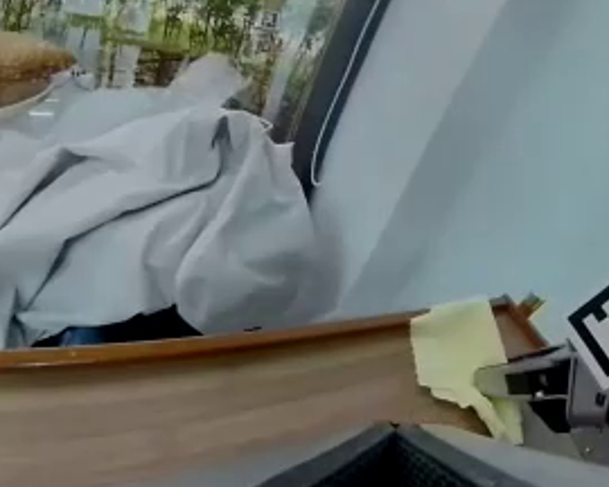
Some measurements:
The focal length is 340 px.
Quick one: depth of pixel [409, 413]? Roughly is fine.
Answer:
255 mm.
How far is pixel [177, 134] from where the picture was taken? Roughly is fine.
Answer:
510 mm.
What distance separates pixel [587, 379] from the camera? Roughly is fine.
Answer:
170 mm.
